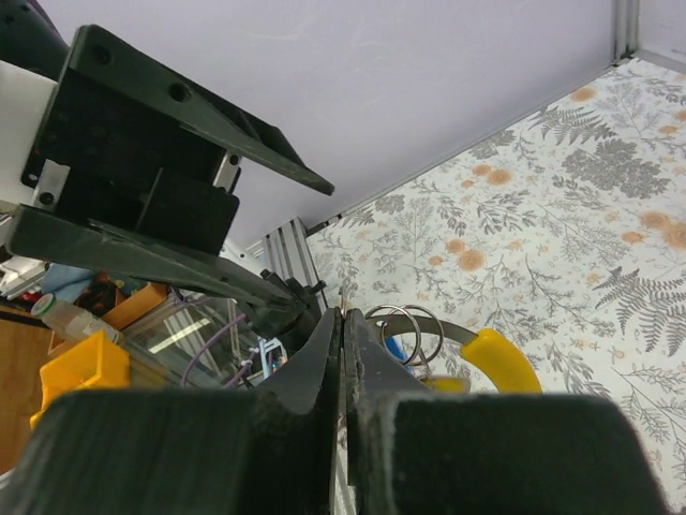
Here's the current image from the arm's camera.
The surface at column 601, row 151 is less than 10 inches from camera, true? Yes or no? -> no
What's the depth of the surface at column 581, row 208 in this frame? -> 60.7 centimetres
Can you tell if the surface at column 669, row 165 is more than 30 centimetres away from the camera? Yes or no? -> yes
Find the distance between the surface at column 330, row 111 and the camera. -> 75.4 centimetres
